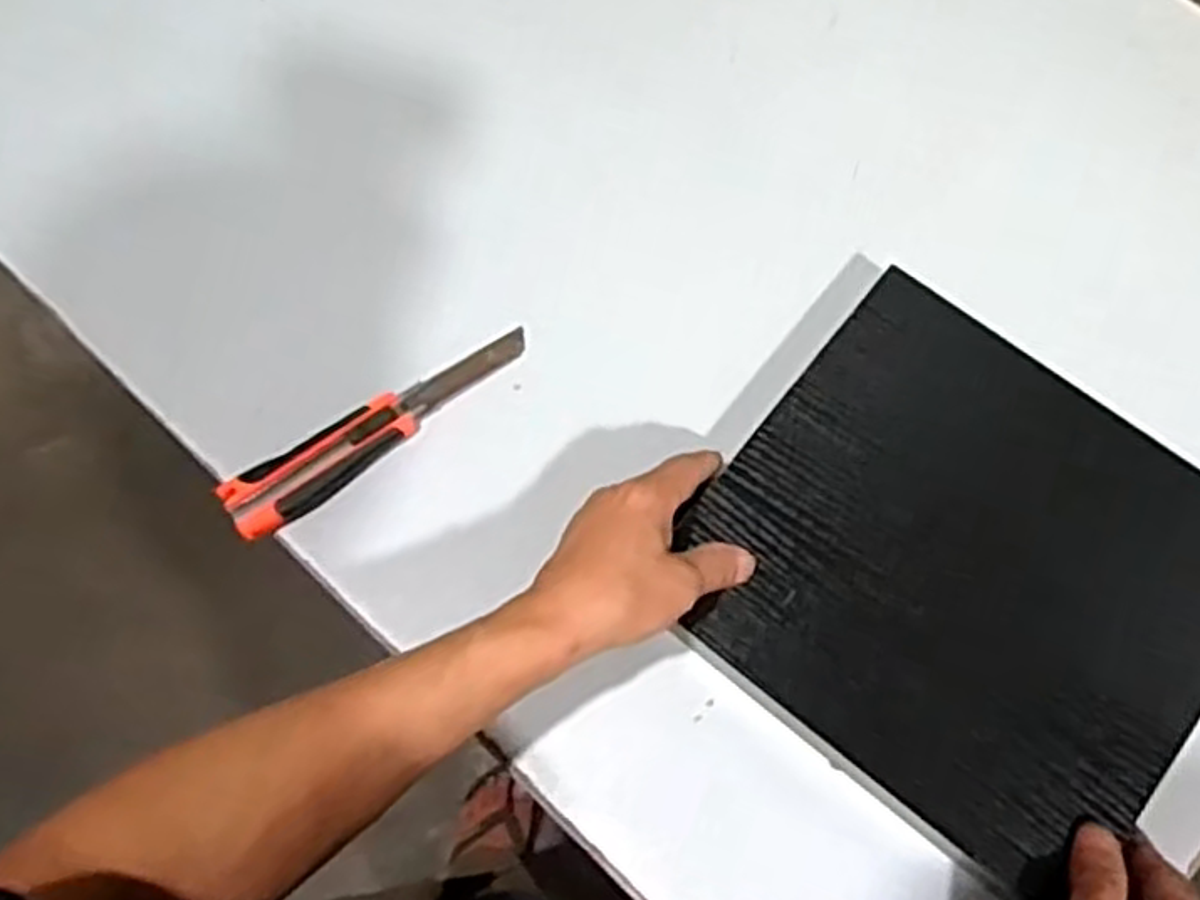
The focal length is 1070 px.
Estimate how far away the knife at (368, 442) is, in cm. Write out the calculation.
Edges: (226, 513), (525, 348)
Physical size across the line of sight ≈ 21.1 cm
Size in the image = √((525 − 226)² + (513 − 348)²) = 342 px
Distance = focal length × physical size ÷ size in the image = 1070 × 21.1 ÷ 342 = 66.0 cm
